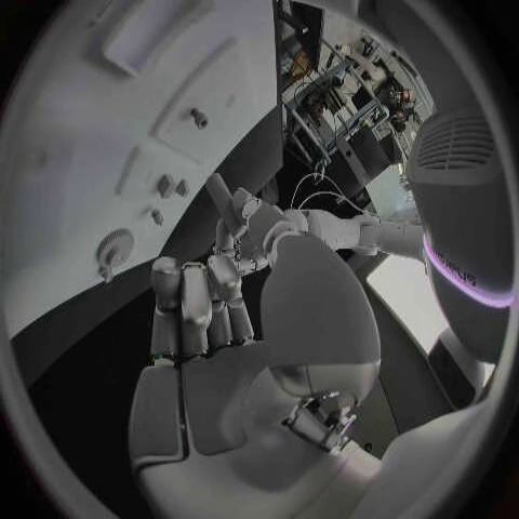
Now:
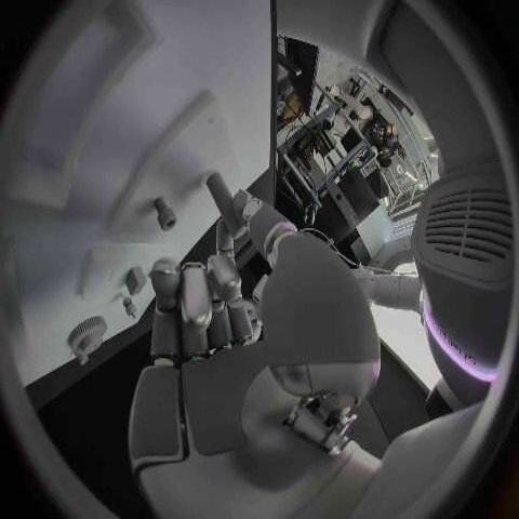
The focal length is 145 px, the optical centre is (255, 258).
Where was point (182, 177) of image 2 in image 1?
[212, 97]
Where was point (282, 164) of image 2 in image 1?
[291, 121]
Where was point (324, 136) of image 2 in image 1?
[334, 94]
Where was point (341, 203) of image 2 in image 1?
[350, 160]
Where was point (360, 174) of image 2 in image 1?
[372, 135]
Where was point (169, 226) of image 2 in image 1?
[202, 125]
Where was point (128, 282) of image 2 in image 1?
[160, 187]
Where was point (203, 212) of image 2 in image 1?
[223, 136]
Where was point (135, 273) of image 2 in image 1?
[167, 177]
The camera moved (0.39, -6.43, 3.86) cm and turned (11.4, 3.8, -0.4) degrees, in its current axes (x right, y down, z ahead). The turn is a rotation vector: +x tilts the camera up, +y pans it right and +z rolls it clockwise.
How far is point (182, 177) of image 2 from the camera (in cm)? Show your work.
In image 1: (212, 97)
Lens distortion: too large to triangulate
Estimated depth: about 10.3 cm
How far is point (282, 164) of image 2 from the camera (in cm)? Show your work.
In image 1: (291, 121)
Lens distortion: too large to triangulate
Estimated depth: about 109.0 cm
